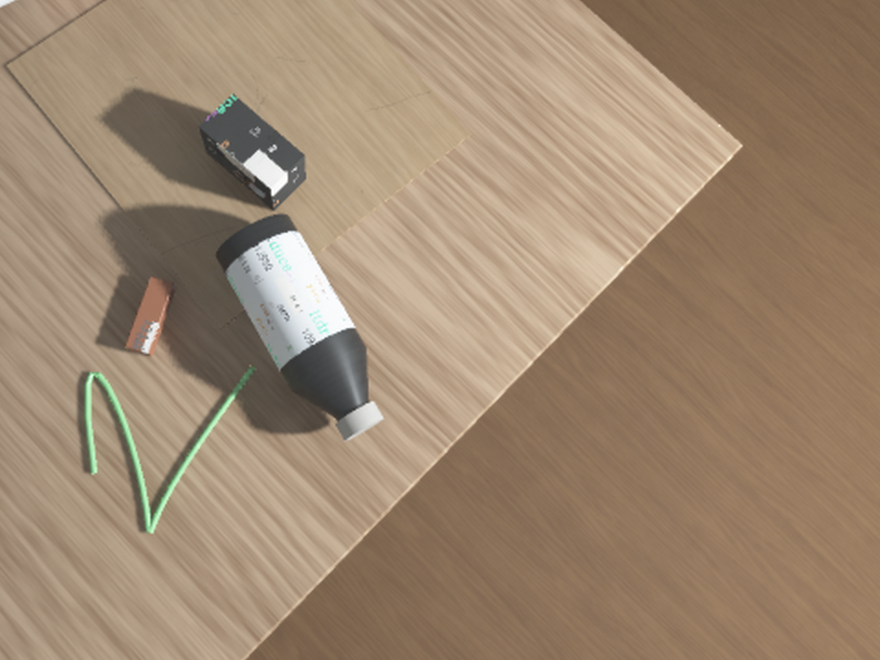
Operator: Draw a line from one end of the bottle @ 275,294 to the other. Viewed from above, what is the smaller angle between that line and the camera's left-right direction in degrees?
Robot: Around 59°
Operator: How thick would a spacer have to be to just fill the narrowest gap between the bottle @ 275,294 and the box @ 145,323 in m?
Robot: Around 0.036 metres
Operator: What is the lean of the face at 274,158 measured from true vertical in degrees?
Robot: Around 90°
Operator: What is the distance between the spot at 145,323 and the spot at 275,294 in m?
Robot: Around 0.103 metres
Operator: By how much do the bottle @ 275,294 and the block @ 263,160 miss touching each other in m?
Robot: Around 0.020 metres
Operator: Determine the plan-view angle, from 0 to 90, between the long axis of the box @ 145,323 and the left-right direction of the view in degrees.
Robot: Around 75°
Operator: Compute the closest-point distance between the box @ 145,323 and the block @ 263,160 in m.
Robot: Around 0.089 metres
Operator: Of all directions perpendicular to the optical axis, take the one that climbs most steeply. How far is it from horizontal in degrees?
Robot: Around 14°
